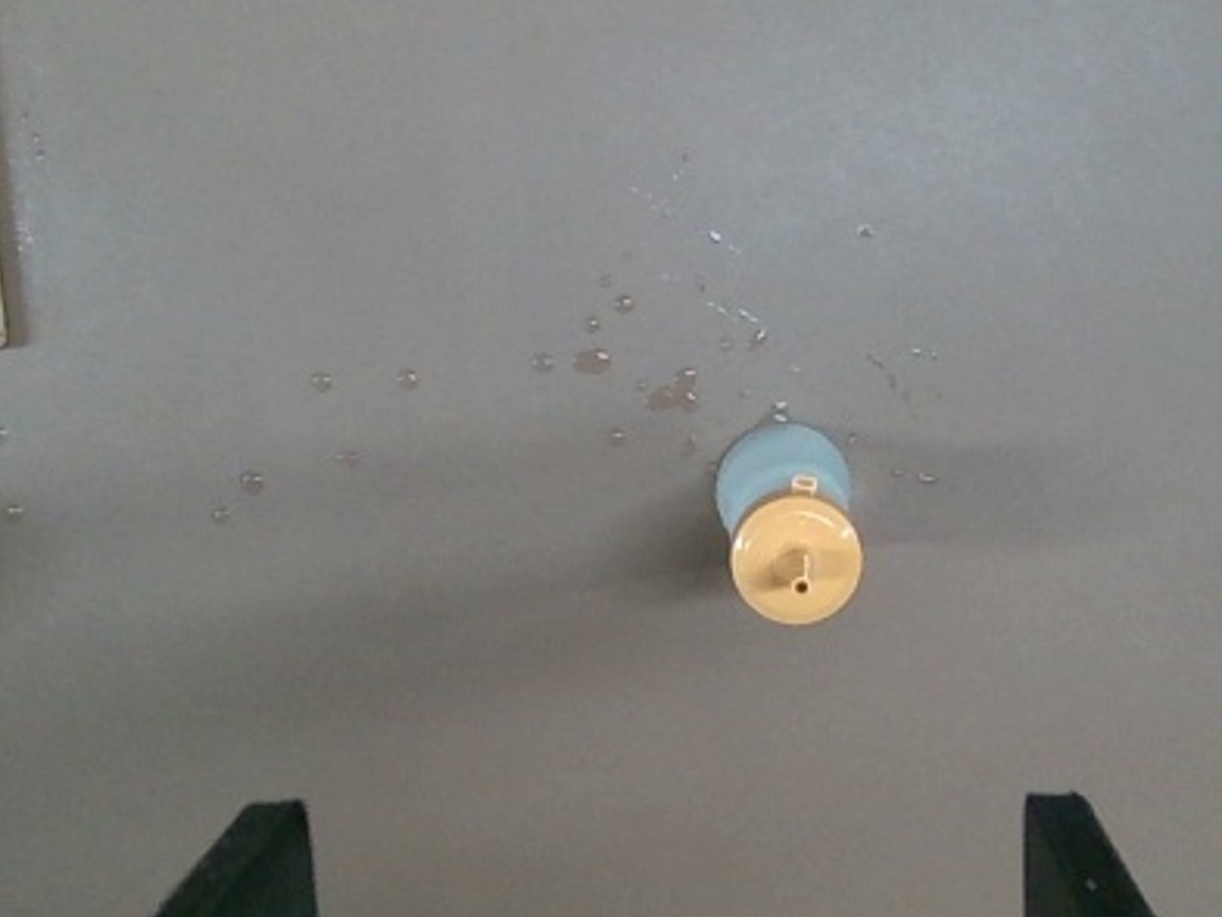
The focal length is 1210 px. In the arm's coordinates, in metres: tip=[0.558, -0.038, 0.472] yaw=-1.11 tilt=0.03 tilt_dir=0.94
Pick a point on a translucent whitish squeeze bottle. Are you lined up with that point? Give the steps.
Translucent whitish squeeze bottle: pixel (784, 475)
Going straight down, the gripper lands at: (737, 407)
Error right in the image ≈ 0.022 m
Error up in the image ≈ -0.018 m
Image right, in the arm's axes = (cos(yaw), sin(yaw)) = (cos(-1.11), sin(-1.11)) = (0.445, -0.896)
Image up, in the arm's axes = (-sin(yaw), cos(yaw)) = (0.896, 0.445)
Move = error right × image right + error up × image up = 0.022 × (0.445, -0.896) + (-0.018) × (0.896, 0.445) = (-0.006, -0.028) m
Goal = tip + move = (0.558, -0.038) + (-0.006, -0.028) = (0.552, -0.066) m
Length of the move = √((-0.006)² + (-0.028)²) = 0.029 m
Lined up (within 0.02 m)? 0.029 ≥ 0.02, so no
